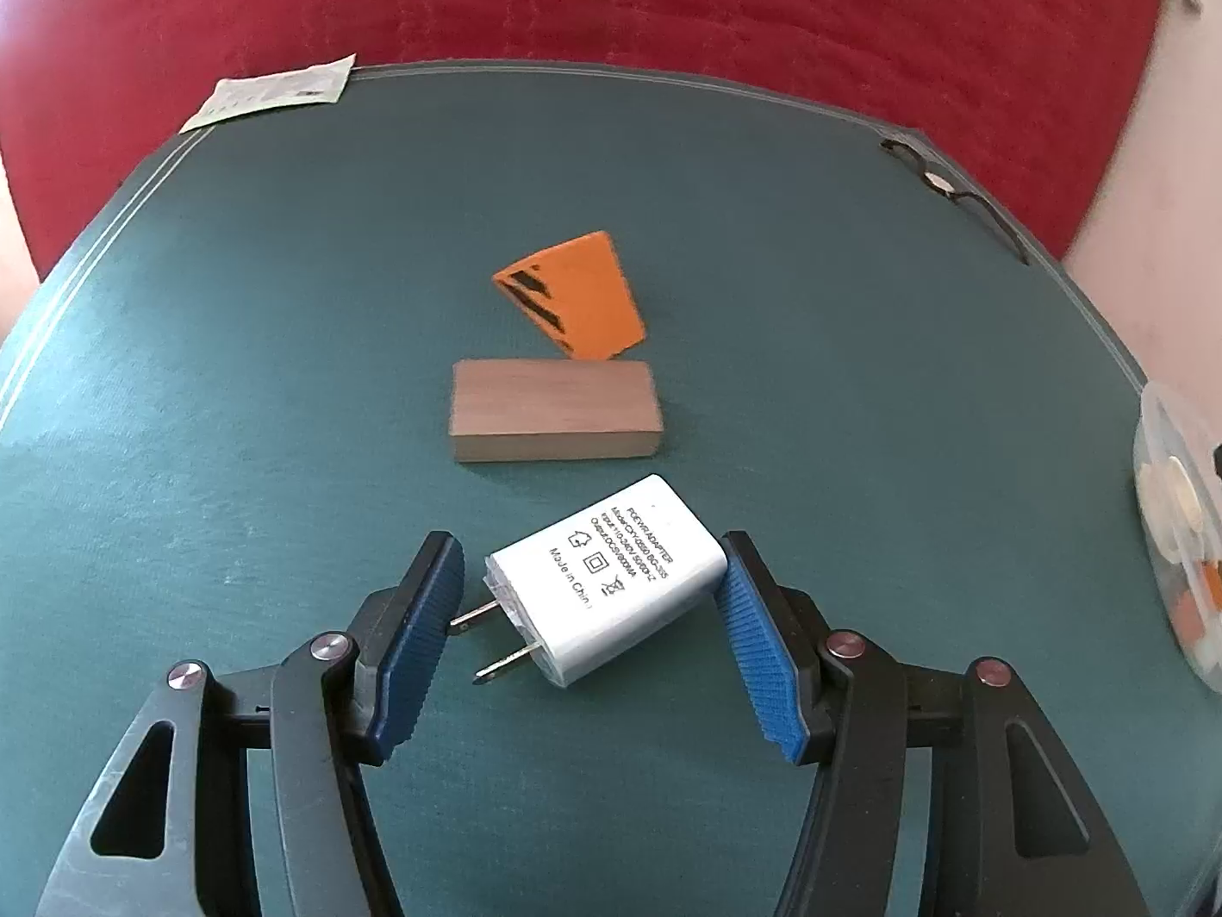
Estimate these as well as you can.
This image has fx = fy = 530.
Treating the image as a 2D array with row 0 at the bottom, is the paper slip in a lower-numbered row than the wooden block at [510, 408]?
no

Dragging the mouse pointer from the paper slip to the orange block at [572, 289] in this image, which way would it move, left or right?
right

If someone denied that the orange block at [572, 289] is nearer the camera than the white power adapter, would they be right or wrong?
right

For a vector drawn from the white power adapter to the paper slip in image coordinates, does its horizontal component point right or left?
left

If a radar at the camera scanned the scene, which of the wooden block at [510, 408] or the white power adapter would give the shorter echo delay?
the white power adapter

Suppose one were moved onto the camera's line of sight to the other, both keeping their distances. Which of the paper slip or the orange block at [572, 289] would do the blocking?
the orange block

